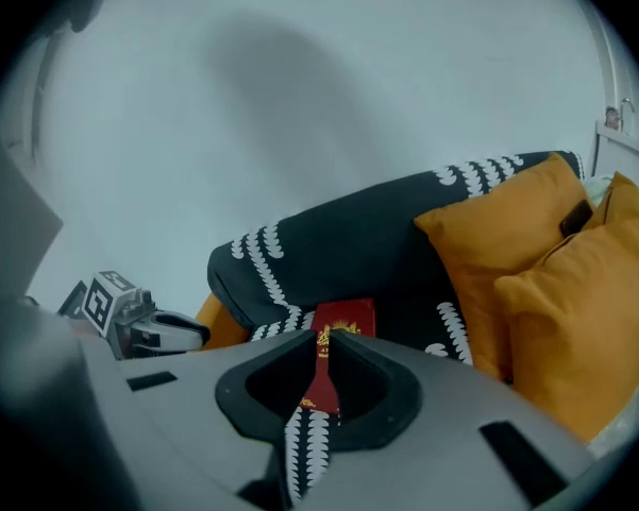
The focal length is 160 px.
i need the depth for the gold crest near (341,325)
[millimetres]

Roughly 374 mm.

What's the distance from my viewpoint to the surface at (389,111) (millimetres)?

Roughly 255 mm.

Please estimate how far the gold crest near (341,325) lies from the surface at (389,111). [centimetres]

Roughly 50.8 cm.

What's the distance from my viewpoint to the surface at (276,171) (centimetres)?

Roughly 36.5 cm.

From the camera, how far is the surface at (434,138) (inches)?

Roughly 10.6 in.

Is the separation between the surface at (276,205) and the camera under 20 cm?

No.

